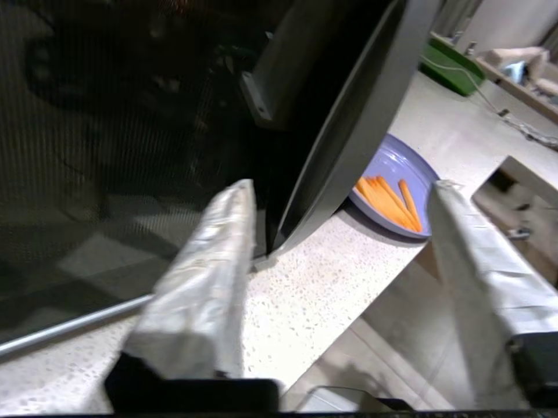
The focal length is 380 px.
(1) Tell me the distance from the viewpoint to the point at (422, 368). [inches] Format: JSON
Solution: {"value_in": 53.6}
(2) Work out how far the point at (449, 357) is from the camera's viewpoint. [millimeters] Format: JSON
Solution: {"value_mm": 1431}
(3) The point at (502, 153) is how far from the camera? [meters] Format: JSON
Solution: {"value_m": 0.795}
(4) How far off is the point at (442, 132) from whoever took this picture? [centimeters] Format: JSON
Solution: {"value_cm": 76.0}
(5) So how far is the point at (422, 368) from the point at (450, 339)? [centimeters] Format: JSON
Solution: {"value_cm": 22.1}
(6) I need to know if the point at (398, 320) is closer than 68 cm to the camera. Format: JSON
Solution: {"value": false}
